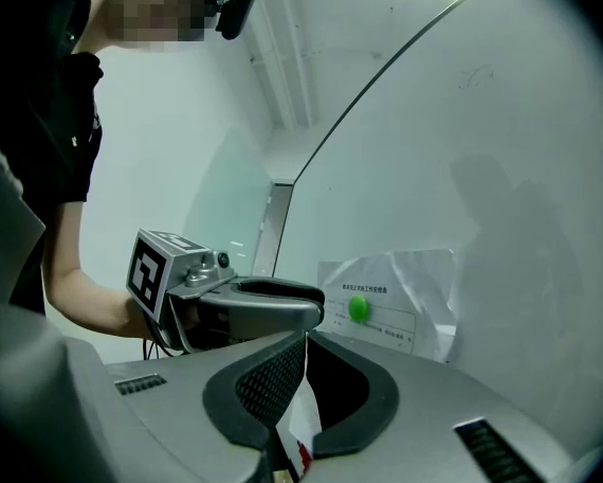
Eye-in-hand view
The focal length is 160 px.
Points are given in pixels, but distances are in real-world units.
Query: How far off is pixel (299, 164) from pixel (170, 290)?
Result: About 7.2 feet, straight-line.
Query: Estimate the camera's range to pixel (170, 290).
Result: That's 0.4 feet.
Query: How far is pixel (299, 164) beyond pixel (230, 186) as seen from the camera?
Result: Pixel (299, 164) is 2.0 feet farther back.
